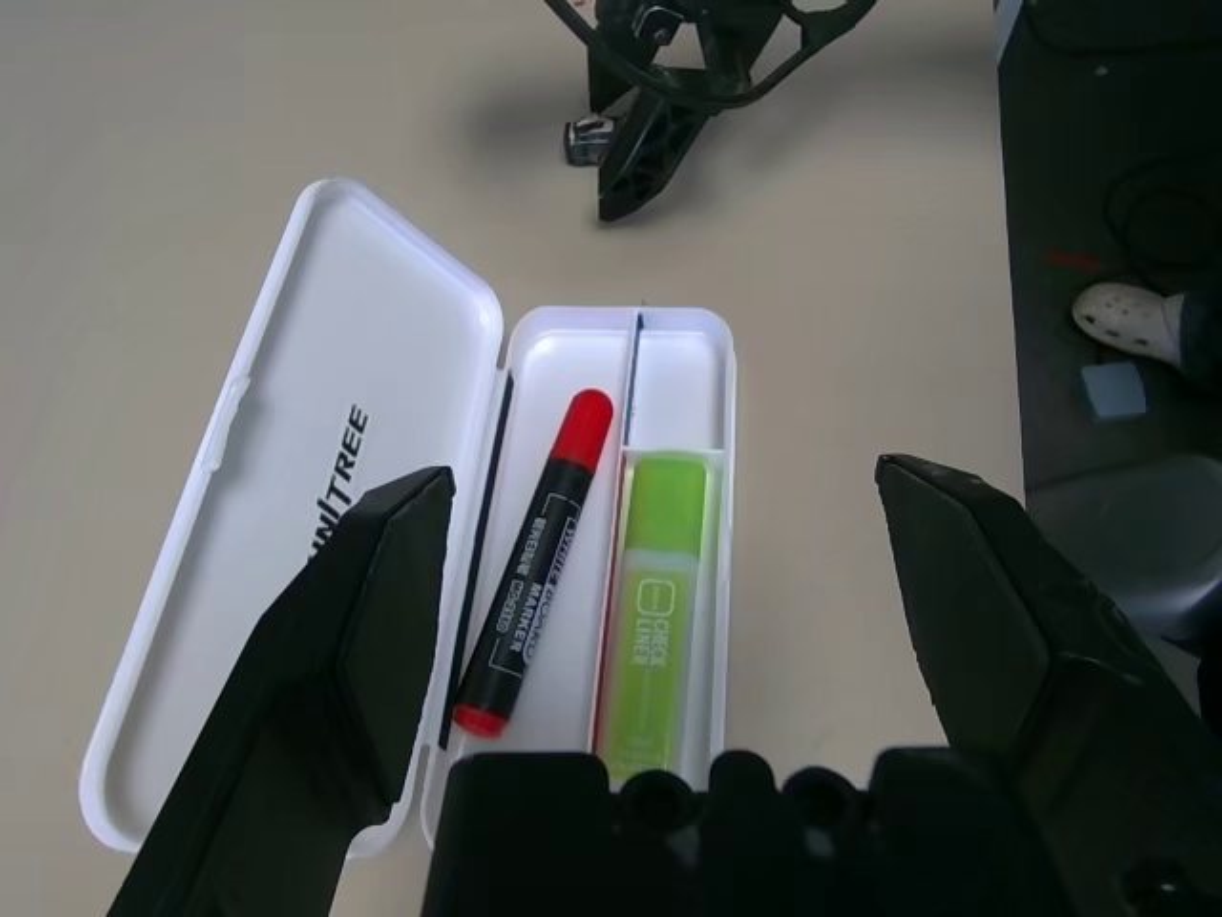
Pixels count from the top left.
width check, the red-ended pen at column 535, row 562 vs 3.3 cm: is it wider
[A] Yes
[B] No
[B] No
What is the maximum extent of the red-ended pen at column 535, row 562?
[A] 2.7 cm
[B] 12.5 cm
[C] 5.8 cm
[B] 12.5 cm
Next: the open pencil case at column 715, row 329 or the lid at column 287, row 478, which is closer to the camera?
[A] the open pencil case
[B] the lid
[B] the lid
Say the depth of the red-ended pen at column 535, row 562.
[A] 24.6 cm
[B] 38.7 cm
[A] 24.6 cm
